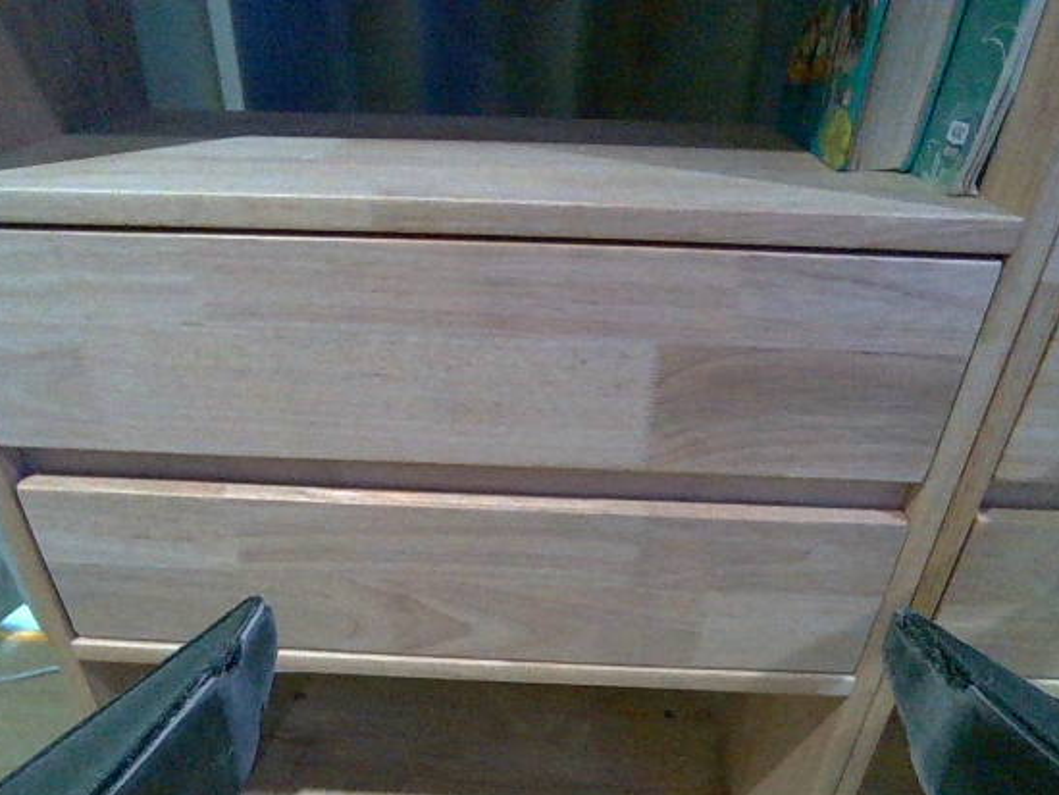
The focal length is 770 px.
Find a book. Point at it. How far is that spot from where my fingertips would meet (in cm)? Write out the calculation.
Where the fingertips would meet: at (576, 635), depth ≈ 10.2 cm
Book: at (919, 29), depth ≈ 41.2 cm
Forward = object depth - fingertip depth = 41.2 - 10.2 = 31.0 cm
Right of the fingertips ≈ 21.3 cm
Down from the fingertips ≈ -26.1 cm
Straight-line distance = √(forward² + right² + down²) = √(31.0² + 21.3² + (-26.1)²) = 45.8 cm
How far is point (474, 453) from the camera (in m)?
0.45
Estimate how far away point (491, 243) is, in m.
0.38
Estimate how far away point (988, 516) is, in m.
0.46
